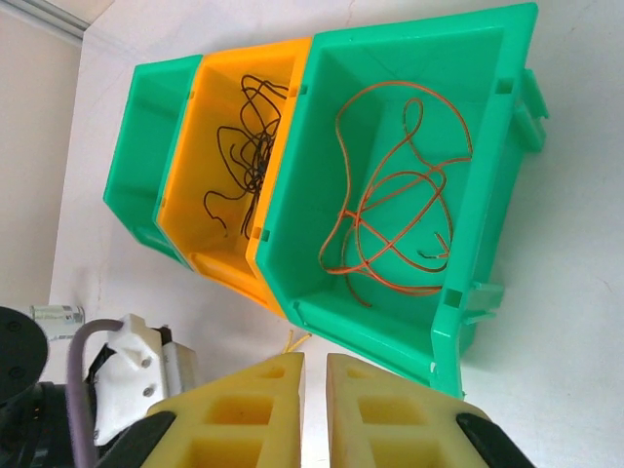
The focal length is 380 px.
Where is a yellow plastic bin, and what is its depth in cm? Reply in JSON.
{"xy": [207, 234], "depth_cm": 33.4}
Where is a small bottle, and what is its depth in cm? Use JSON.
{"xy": [59, 322], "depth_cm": 53.2}
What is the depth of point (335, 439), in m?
0.069
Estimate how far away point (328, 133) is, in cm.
23.8
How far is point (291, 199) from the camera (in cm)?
22.6
